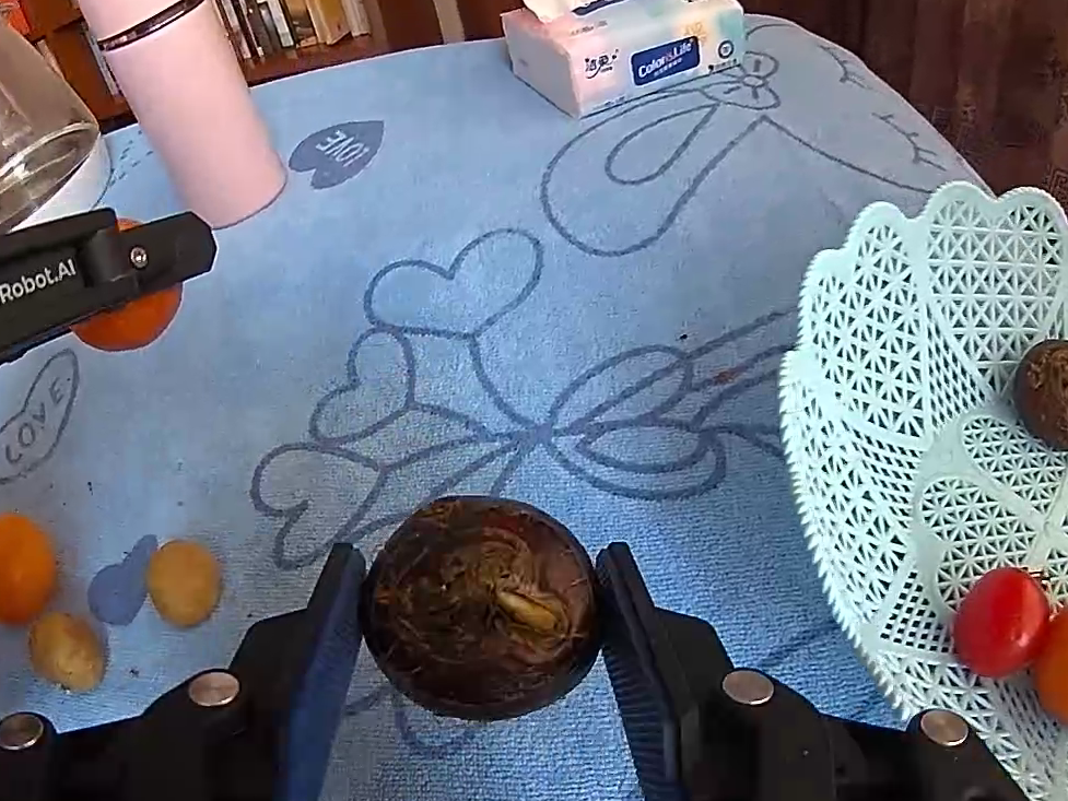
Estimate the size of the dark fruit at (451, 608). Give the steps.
Actual size ≈ 3.9 cm
Endpoints: (363, 608), (596, 608)
Size in pixels = 596 - 363 = 233 px
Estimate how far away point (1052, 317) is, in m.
0.179
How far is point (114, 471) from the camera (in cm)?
25.1
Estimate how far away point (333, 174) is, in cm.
36.4
